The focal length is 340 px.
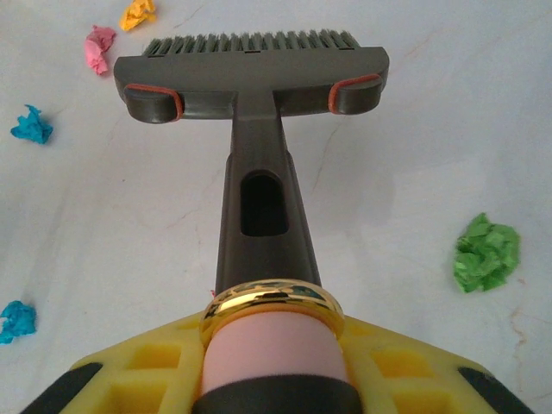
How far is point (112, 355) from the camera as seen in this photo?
0.066 m

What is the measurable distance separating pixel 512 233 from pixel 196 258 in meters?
0.264

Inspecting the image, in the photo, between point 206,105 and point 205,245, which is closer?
point 206,105

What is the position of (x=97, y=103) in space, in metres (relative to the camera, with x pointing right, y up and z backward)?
(-0.230, 0.135, -0.437)

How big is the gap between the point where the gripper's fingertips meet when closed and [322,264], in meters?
0.205

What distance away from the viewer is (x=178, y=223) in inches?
13.92

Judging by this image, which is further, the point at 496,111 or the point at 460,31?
the point at 460,31

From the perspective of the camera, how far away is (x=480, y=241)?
0.760 feet

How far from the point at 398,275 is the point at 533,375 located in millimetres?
106

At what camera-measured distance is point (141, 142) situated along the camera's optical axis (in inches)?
15.57

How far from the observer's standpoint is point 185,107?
14.9 centimetres

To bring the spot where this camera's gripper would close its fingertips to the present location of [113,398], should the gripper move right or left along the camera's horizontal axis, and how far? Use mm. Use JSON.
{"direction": "left", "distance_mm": 29}

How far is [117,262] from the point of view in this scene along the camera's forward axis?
36.9 centimetres

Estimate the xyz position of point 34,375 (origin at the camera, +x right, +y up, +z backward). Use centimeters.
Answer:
(-26.5, -18.7, -37.2)

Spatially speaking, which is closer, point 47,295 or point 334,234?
point 334,234

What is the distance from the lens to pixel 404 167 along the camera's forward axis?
28.9 centimetres

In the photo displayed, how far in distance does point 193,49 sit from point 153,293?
0.255m

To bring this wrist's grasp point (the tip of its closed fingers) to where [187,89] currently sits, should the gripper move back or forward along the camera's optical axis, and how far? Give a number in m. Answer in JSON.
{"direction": "forward", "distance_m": 0.050}

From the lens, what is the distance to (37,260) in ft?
1.345

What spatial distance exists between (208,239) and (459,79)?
0.270 meters

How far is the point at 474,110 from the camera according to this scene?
280mm

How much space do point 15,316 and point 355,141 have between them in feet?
1.369

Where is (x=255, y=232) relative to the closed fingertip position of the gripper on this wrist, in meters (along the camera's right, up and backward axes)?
(-0.006, 0.027, 0.008)

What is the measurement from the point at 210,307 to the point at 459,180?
0.868ft

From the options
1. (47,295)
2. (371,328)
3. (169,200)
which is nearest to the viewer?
(371,328)

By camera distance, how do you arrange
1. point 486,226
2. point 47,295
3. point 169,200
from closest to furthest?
point 486,226
point 169,200
point 47,295

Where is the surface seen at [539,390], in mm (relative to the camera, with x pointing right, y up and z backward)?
(178, -123, -227)
